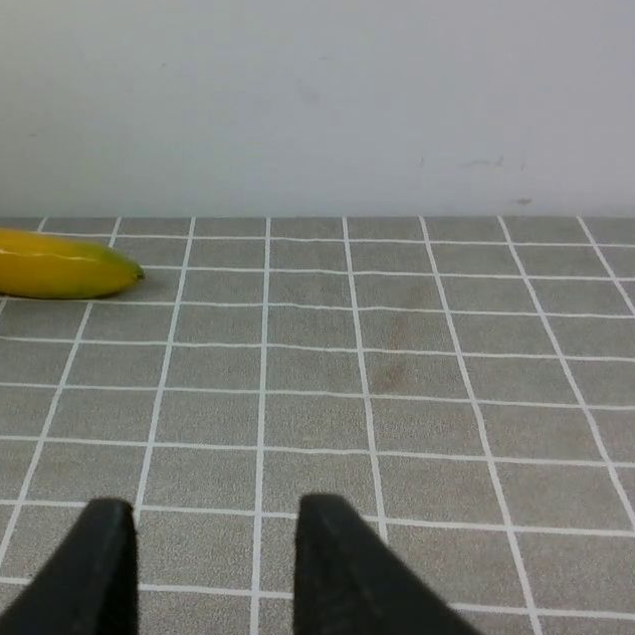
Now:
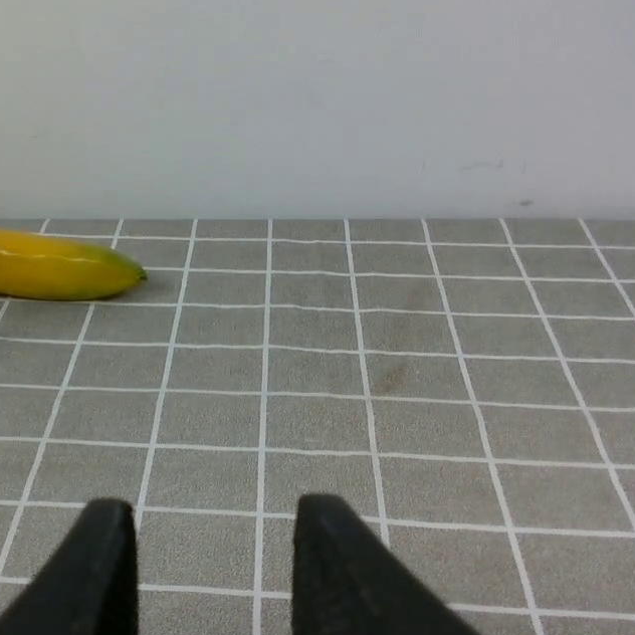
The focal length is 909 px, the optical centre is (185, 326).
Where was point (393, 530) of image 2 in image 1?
[391, 529]
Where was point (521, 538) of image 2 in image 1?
[520, 537]
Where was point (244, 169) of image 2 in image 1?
[242, 167]
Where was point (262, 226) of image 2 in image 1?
[260, 224]
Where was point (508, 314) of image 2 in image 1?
[507, 313]
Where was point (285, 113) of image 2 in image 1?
[283, 110]
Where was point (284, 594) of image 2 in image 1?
[282, 594]
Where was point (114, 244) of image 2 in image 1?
[111, 243]
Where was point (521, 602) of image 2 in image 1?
[520, 601]
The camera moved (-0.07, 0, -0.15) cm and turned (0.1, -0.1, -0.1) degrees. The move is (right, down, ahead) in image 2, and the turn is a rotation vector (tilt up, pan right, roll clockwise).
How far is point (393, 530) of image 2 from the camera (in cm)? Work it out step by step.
In image 1: (391, 529)
Lens distortion: small
Corrected for the turn = (391, 529) rotated by (-0.1, 0.1, 0.1) degrees = (392, 531)
Parallax in x = 392 - 393 = -1 px, too small to triangulate
Estimated depth ≈ 35.1 cm
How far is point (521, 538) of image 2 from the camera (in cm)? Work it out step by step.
In image 1: (520, 537)
Lens distortion: small
Corrected for the turn = (520, 537) rotated by (-0.1, 0.1, 0.1) degrees = (522, 539)
Parallax in x = 522 - 521 = 1 px, too small to triangulate
Estimated depth ≈ 34.4 cm
